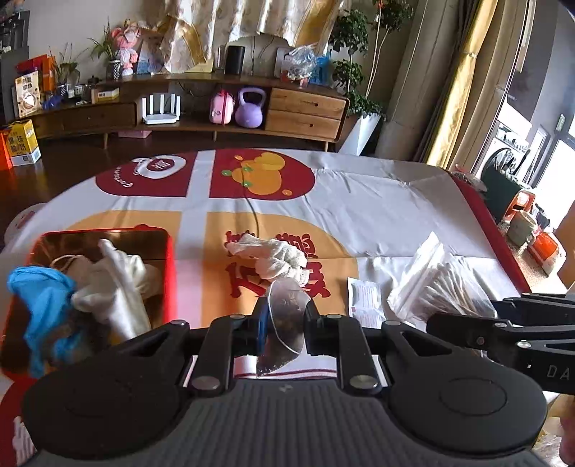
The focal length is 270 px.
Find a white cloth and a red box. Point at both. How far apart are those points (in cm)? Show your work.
White cloth: at (278, 260), depth ≈ 30.3 cm
Red box: at (152, 244), depth ≈ 28.8 cm
Gap in the image plane ≈ 14.8 cm
Depth gap = 30.3 − 28.8 = 1.5 cm
Distance = √(gap in the image plane² + depth gap²) = √(14.8² + 1.5²) = 14.9 cm
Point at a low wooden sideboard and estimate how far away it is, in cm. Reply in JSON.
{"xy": [312, 112], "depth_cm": 159.9}
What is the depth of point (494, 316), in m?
0.13
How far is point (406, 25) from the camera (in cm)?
131.6
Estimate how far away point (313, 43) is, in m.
1.44
